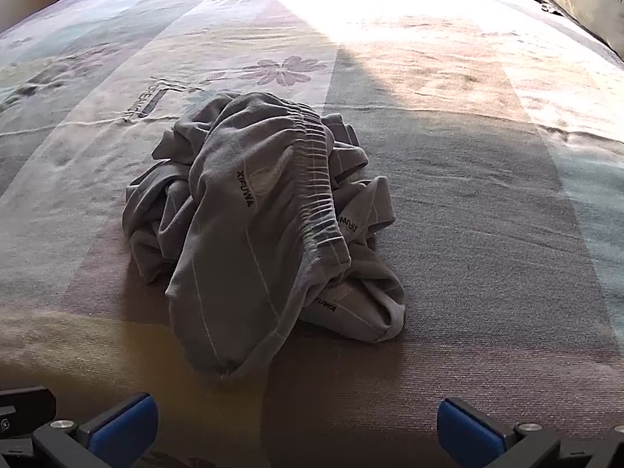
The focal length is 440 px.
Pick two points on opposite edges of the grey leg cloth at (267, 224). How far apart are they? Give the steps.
Real size ≈ 18.0 cm
Opposite edges: (133, 258), (389, 195)
Apparent size = √((389 - 133)² + (258 - 195)²) = 264 px
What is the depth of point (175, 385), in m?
0.253
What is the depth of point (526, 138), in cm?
39.0
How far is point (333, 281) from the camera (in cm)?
26.6
